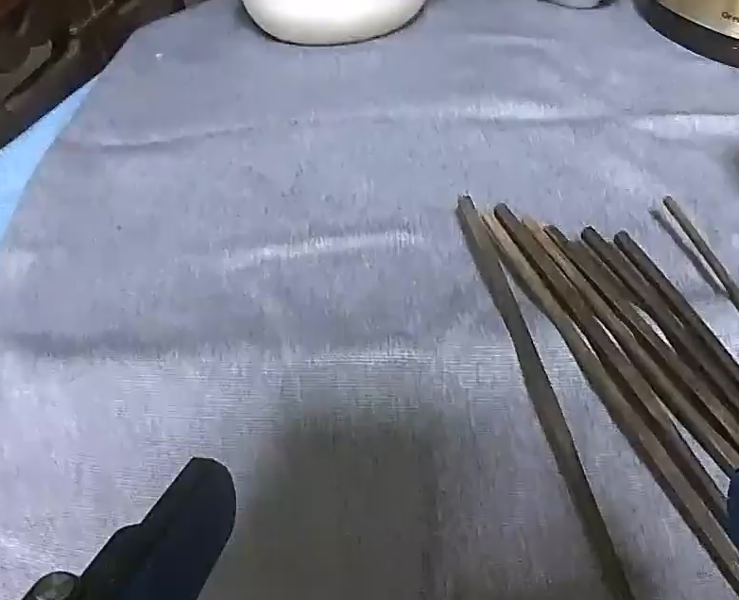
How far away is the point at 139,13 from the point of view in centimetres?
50.6

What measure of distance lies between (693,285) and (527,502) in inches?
4.56

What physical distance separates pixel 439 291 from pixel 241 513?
10.4 cm

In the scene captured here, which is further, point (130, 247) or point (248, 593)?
point (130, 247)

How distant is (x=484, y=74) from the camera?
1.018 ft

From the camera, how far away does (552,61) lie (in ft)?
1.050

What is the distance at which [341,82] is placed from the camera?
1.010 ft

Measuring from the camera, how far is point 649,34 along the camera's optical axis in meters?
0.357

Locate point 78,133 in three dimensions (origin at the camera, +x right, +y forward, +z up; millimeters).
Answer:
(-169, 293, 92)

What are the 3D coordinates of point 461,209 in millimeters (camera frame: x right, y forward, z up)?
(37, 232, 37)

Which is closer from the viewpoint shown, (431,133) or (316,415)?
(316,415)

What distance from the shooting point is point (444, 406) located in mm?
180

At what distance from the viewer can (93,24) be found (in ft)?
1.491

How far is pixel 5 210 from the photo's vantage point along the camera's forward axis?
0.255 metres

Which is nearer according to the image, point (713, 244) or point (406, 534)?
point (406, 534)

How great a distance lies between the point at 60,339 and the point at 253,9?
252mm

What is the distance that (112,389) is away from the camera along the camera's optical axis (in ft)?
0.618

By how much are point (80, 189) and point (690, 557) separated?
296mm

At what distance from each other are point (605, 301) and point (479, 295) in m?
0.047

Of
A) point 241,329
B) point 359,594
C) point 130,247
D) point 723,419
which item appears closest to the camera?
point 359,594

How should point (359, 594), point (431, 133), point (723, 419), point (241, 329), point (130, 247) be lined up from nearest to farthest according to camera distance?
1. point (359, 594)
2. point (723, 419)
3. point (241, 329)
4. point (130, 247)
5. point (431, 133)

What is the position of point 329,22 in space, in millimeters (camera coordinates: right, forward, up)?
(-30, 330, 170)

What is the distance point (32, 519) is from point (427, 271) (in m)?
0.168
